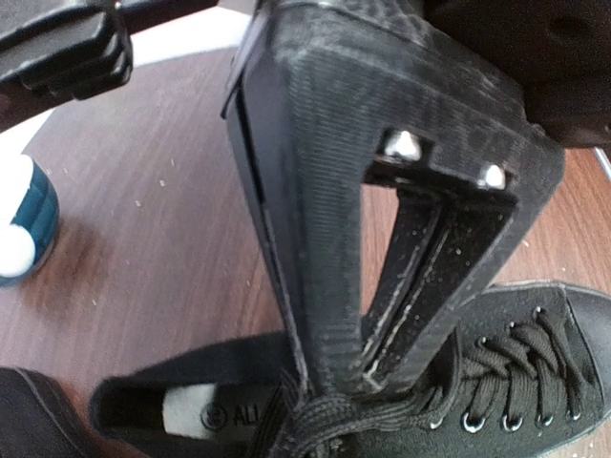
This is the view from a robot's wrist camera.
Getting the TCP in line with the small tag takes 4.2 centimetres left and 3.6 centimetres down.
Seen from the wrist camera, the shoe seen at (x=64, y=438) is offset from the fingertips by 12.6 centimetres left.
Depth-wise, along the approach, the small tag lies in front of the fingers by 1.8 centimetres.
